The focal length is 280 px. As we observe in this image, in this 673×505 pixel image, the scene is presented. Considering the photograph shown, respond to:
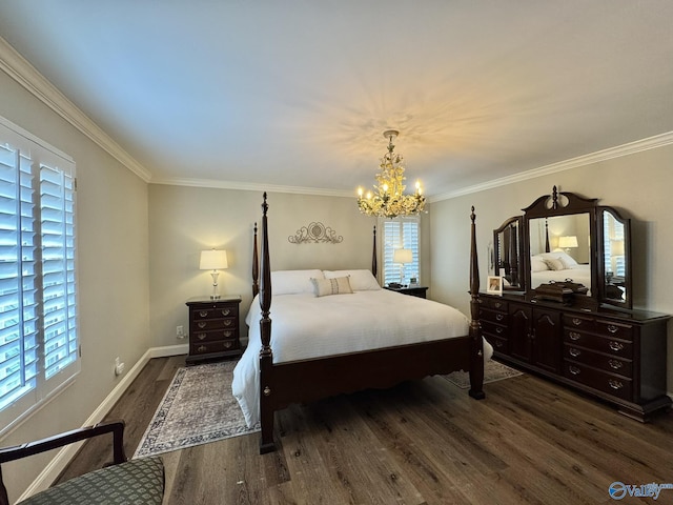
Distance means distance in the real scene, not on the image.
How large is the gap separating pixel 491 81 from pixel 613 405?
10.1 ft

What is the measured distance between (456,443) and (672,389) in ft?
7.45

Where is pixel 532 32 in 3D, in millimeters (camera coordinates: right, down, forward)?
(955, -1073, 1381)

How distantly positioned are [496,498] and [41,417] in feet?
8.95

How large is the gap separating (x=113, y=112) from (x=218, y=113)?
0.81m

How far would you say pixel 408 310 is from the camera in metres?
2.75

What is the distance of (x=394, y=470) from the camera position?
1885 millimetres

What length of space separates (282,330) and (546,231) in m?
3.39

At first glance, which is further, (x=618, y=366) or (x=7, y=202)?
(x=618, y=366)

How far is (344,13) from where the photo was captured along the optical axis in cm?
127

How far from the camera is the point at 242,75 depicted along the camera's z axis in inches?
67.7

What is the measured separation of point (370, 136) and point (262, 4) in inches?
60.6

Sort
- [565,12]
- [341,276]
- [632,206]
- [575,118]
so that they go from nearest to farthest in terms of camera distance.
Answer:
[565,12], [575,118], [632,206], [341,276]

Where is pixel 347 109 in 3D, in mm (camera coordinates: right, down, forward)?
(83, -1072, 2133)

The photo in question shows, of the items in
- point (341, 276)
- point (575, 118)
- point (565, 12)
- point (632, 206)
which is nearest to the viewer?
point (565, 12)

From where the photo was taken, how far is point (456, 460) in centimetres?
197

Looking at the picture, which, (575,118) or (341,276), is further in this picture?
(341,276)

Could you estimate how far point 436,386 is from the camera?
10.0ft

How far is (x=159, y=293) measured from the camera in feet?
13.2

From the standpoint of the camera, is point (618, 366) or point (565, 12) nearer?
point (565, 12)

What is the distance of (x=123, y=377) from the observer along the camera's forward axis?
3.01 metres

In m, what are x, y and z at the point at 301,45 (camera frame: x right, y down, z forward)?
(-0.18, -1.07, 1.47)

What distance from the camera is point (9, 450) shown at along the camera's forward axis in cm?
108
